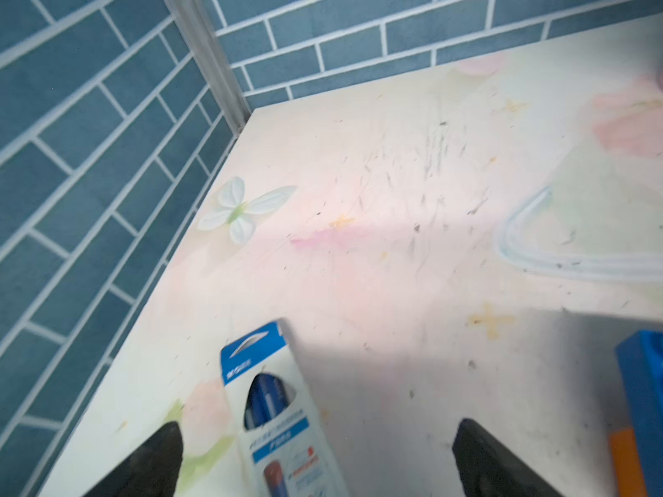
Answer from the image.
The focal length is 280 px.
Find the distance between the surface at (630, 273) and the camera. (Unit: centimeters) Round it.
17 cm
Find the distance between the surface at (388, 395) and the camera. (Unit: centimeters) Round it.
16 cm
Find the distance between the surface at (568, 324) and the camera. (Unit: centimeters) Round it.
16 cm
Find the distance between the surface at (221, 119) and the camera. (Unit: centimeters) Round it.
48 cm
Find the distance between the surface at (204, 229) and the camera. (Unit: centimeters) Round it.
32 cm
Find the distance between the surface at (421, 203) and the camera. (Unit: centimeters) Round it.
25 cm
